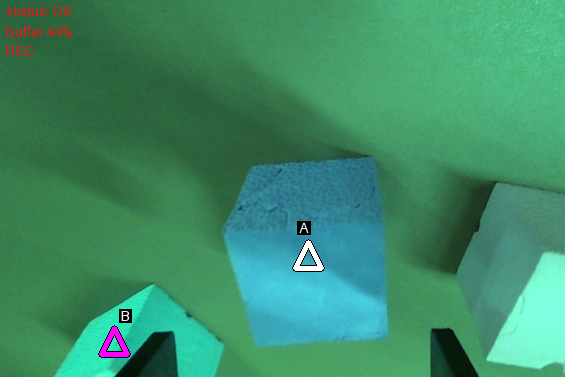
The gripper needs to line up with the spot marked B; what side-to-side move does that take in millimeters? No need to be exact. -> Left by 100 mm
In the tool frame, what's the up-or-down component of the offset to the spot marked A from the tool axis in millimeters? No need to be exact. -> Up by 30 mm
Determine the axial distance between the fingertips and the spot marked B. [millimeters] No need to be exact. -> About 52 mm
